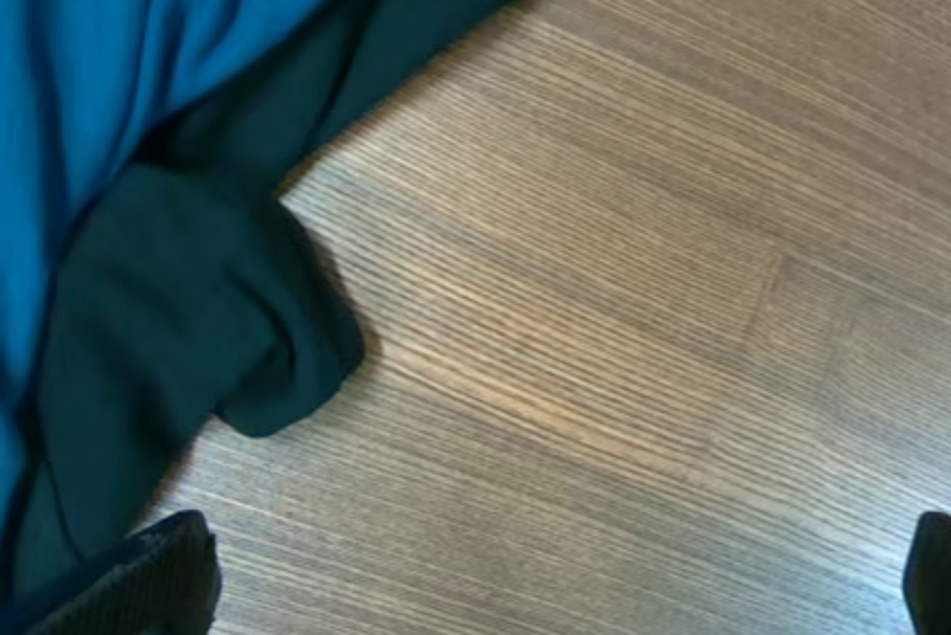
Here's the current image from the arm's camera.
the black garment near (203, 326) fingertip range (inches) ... 5.4
